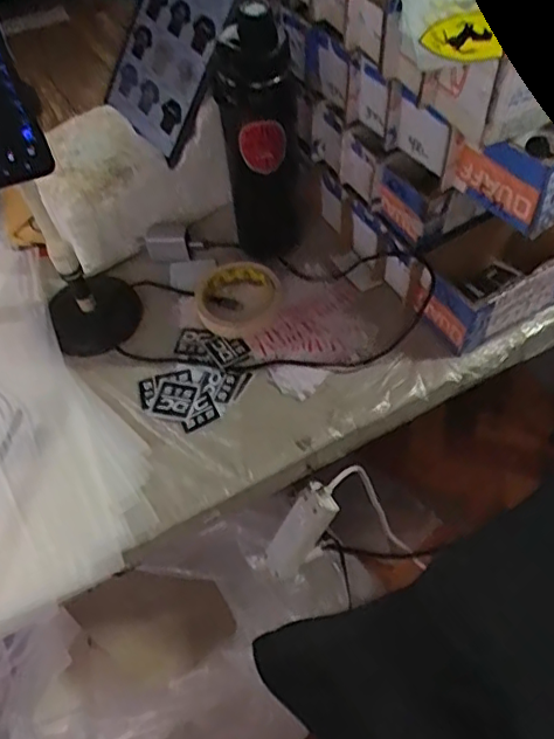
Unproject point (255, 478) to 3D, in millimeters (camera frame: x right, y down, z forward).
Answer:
(-21, 106, 635)

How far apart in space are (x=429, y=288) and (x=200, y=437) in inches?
10.92

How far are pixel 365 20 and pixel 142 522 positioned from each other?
0.48 metres

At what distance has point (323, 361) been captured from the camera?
704 mm

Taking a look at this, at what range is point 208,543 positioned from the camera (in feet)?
2.79

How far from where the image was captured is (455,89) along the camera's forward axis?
1.654ft

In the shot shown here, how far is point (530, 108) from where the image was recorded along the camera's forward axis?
1.583ft

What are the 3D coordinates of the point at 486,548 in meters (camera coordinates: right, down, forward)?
(0.141, 0.120, 0.438)

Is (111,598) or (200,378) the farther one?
(111,598)

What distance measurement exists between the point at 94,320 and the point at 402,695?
514 millimetres

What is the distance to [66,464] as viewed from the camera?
632mm

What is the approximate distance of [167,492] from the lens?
0.62 metres

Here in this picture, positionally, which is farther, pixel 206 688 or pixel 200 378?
pixel 206 688

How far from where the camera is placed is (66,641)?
0.91 meters

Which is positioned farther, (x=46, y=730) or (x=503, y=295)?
(x=46, y=730)

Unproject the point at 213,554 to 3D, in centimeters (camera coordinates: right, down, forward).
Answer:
(-8.3, 24.1, 85.6)

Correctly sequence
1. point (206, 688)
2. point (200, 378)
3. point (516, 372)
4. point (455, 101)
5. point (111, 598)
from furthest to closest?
point (516, 372) > point (111, 598) > point (206, 688) > point (200, 378) > point (455, 101)

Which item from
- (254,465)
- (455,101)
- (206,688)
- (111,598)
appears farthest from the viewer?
(111,598)

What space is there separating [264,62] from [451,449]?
1.09 metres

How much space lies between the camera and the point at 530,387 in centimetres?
141.0

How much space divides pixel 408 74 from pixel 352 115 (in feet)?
0.33

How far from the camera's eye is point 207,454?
648 mm

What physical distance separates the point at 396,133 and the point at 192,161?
0.854 ft
